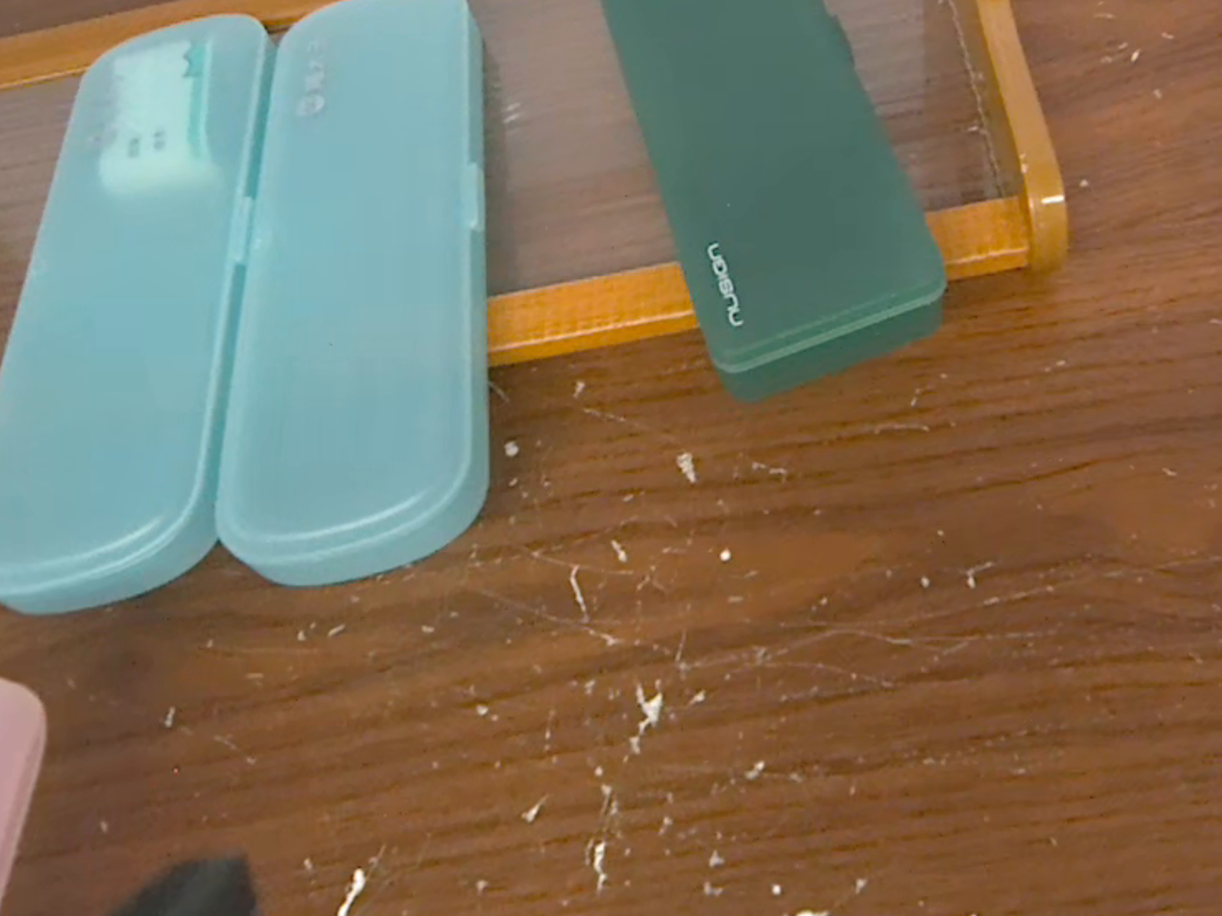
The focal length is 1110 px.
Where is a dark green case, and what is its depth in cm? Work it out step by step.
Position in the image: (789, 195)
Edge pixels: (651, 159), (860, 85)
Apparent size = √((860 − 651)² + (159 − 85)²) = 222 px
Real size ≈ 7.1 cm
Depth = focal length × real size / apparent size = 1110 × 7.1 / 222 = 35.5 cm
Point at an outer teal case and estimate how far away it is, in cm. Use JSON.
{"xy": [359, 361], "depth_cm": 34.2}
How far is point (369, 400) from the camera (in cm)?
33.3
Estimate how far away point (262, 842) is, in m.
0.31
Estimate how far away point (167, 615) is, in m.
0.35
